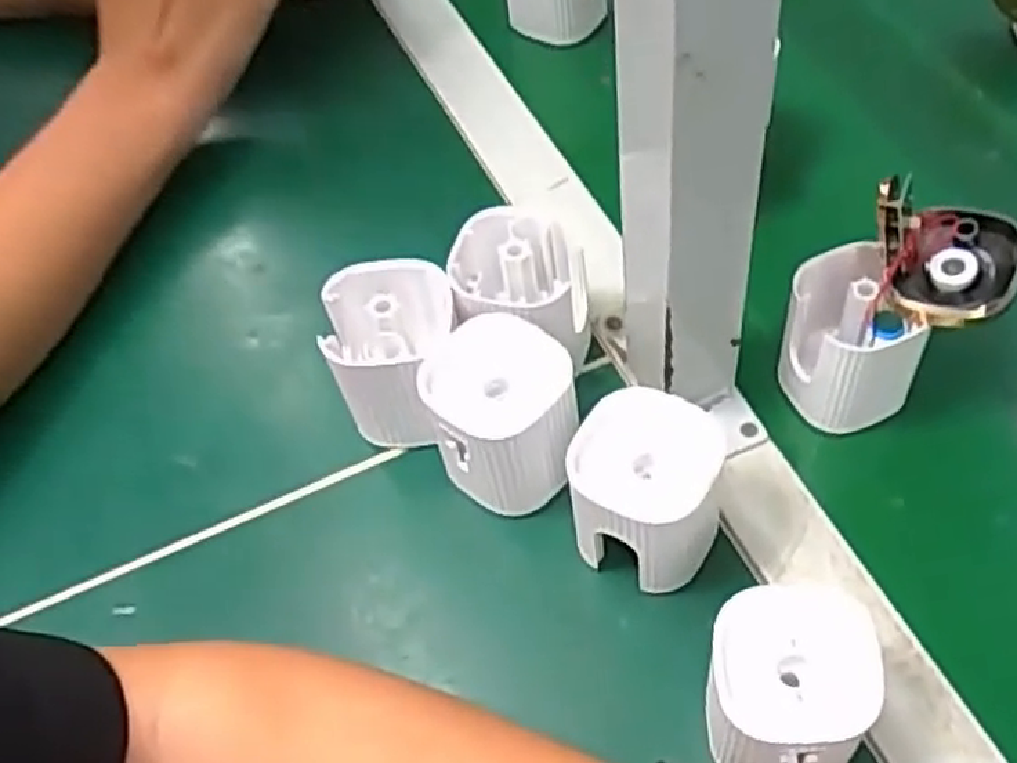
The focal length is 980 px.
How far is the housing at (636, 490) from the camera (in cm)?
39.0
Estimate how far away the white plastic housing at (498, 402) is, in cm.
40.8
